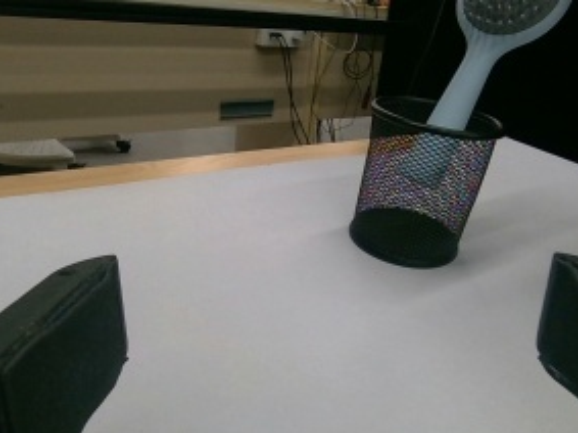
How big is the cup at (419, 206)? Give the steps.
Actual span ~ 9.5 cm
Edges: (407, 266), (435, 128)
Apparent span = sqrt((435 - 407)**2 + (266 - 128)**2) = 141 px
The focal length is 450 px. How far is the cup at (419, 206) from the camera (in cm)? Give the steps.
Distance from the camera = focal length * actual span / apparent span = 450 * 9.5 / 141 = 30.3 cm
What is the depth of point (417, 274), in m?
0.303
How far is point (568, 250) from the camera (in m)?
0.355
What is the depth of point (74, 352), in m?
0.071
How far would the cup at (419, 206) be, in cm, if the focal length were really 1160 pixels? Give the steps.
Distance from the camera = focal length * actual span / apparent span = 1160 * 9.5 / 141 = 78.2 cm
